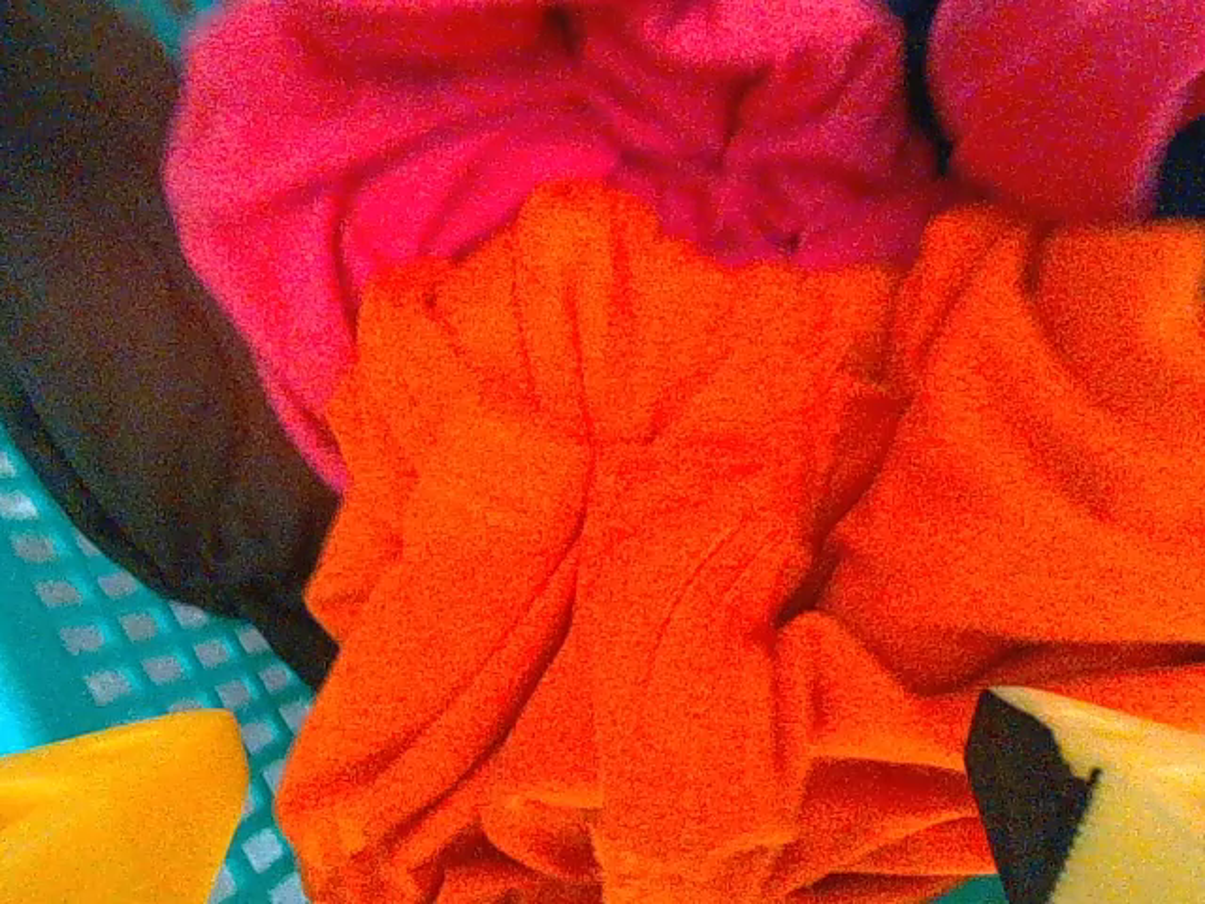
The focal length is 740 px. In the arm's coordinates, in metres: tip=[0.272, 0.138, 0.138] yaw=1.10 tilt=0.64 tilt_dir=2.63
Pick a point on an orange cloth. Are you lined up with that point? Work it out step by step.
Orange cloth: pixel (701, 535)
Where the gripper would land if it went straight down: (600, 694)
Gap right in the picture: about 0.018 m
Gap up in the picture: about 0.026 m
Picture right, in the arm's axes = (cos(yaw), sin(yaw)) = (cos(1.10), sin(1.10)) = (0.454, 0.891)
Picture up, in the arm's axes = (-sin(yaw), cos(yaw)) = (-0.891, 0.454)
Move = gap right * picture right + gap up * picture up = 0.018 * (0.454, 0.891) + 0.026 * (-0.891, 0.454) = (-0.015, 0.028) m
New position = tip + move = (0.272, 0.138) + (-0.015, 0.028) = (0.257, 0.166) m
Length of the move = sqrt((-0.015)^2 + 0.028^2) = 0.032 m
Lined up (within 0.02 m)? 0.032 >= 0.02, so no
